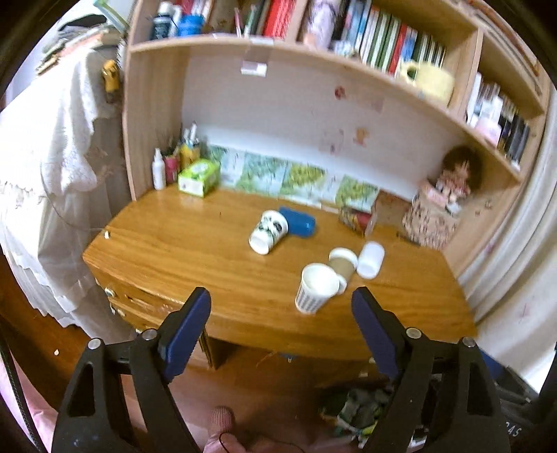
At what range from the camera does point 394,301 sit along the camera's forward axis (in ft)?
1.536

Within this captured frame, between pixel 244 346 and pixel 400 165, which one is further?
pixel 244 346

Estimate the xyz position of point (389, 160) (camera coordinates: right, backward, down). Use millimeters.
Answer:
(394, -662, -258)

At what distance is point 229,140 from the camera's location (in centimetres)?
69.7

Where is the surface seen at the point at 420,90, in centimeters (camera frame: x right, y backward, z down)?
(27.7, -27.9, -27.9)

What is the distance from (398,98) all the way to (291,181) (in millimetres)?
492

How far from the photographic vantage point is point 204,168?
24.75 inches

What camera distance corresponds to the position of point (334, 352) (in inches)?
17.47

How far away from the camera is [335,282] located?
37.4 centimetres

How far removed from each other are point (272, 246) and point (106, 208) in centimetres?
53.6

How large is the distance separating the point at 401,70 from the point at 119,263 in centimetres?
76.0

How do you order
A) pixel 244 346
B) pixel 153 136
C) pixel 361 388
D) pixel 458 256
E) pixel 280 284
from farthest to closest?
1. pixel 244 346
2. pixel 361 388
3. pixel 458 256
4. pixel 153 136
5. pixel 280 284

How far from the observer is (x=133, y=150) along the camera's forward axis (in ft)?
1.506

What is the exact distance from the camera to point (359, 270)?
0.505 meters

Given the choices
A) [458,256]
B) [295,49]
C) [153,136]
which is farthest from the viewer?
[458,256]

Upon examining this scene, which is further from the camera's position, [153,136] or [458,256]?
[458,256]

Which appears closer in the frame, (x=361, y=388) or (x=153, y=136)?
(x=153, y=136)

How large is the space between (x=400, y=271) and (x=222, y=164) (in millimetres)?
709

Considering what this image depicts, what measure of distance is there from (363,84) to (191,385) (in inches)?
54.21

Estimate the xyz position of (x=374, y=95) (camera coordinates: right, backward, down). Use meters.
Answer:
(0.303, -0.531, -0.438)

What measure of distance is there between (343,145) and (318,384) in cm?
103.4

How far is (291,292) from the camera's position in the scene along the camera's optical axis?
1.434 feet

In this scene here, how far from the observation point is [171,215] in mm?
534
